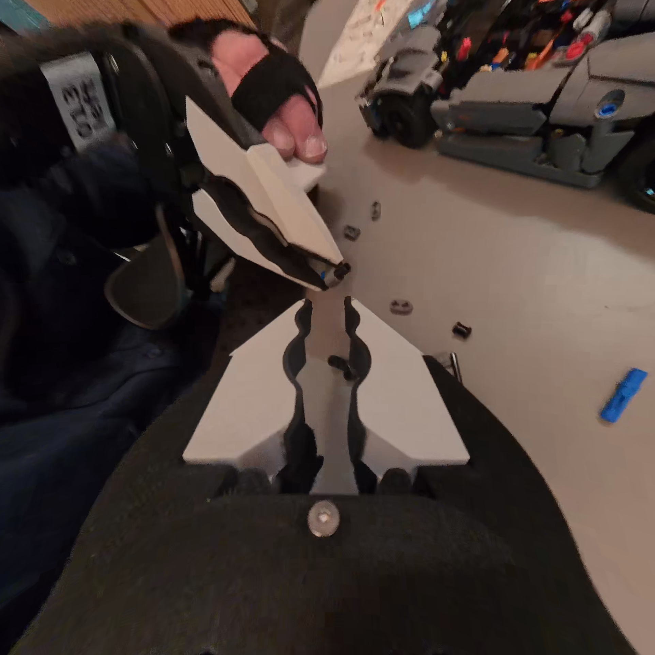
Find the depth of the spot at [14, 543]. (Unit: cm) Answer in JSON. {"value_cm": 17}
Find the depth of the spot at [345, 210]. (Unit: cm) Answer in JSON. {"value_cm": 25}
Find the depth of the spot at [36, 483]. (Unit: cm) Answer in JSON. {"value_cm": 18}
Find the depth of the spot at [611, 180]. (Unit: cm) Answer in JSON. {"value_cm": 14}
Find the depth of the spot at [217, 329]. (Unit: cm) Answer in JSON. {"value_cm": 32}
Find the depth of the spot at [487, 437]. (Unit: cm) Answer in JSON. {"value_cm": 7}
